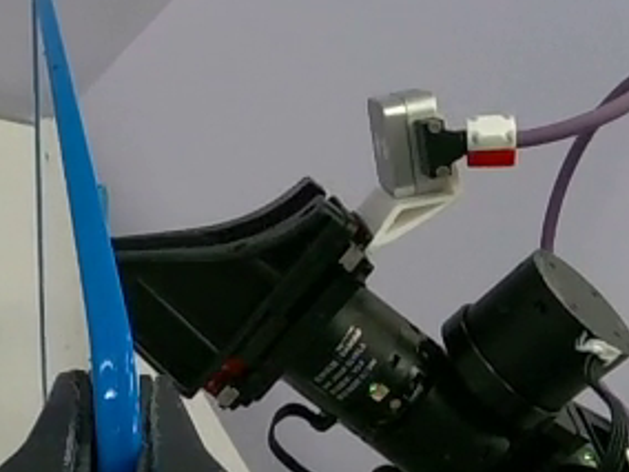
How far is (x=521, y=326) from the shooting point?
36.8 cm

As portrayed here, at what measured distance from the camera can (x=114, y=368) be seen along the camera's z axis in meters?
0.114

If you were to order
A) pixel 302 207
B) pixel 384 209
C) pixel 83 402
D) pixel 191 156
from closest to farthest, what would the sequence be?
pixel 83 402 < pixel 384 209 < pixel 302 207 < pixel 191 156

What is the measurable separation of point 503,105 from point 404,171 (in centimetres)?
59.4

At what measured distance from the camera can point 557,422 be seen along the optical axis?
1.294 feet

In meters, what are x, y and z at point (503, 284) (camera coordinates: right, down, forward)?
(0.078, 0.021, 0.384)

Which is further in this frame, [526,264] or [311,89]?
[311,89]

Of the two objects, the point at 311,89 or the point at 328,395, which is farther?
the point at 311,89

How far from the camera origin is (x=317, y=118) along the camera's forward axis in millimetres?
1012

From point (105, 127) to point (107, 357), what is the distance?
1.049 meters

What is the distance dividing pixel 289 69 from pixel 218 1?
0.133 metres

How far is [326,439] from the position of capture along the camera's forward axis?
3.257ft

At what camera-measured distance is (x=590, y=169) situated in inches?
35.48

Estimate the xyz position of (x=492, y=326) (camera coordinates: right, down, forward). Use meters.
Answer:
(0.072, 0.038, 0.374)

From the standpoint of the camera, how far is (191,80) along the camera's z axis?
1.078 m

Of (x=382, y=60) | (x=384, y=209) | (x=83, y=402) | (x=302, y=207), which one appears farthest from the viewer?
(x=382, y=60)

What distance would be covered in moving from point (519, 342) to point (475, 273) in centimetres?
57.2

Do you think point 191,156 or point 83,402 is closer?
point 83,402

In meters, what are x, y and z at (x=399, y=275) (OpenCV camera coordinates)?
(0.089, 0.044, 0.967)

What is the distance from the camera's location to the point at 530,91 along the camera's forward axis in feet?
3.037

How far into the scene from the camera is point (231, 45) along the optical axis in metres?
1.058

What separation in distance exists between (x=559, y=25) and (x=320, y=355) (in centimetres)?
64.8

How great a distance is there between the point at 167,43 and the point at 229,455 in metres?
0.511
